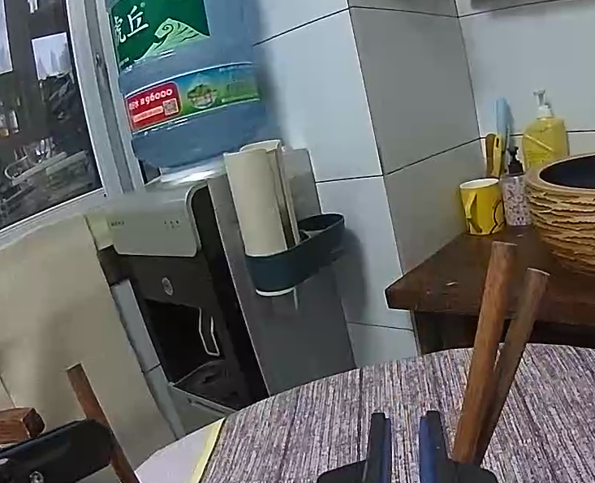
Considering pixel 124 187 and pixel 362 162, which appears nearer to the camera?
pixel 362 162

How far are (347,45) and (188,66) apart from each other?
0.268m

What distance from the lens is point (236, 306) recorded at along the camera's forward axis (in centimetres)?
82.7

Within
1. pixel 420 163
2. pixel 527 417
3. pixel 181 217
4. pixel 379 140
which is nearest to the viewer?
pixel 527 417

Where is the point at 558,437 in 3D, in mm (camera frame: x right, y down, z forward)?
(225, 171, 370)

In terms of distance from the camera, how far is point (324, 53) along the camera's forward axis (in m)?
0.839

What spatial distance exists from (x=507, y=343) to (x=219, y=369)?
97.5 centimetres

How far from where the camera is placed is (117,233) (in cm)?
94.7

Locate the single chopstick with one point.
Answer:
[118,455]

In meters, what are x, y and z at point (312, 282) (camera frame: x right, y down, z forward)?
(0.027, 0.078, 0.945)

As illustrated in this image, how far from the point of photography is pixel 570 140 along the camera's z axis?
946 millimetres

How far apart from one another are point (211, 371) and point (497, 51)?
945 mm

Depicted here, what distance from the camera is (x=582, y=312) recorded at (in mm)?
590

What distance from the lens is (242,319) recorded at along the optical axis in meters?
0.835

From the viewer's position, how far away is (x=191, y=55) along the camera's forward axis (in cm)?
79.5

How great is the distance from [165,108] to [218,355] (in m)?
0.449

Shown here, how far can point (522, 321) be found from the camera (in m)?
0.140

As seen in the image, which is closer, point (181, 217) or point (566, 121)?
point (181, 217)
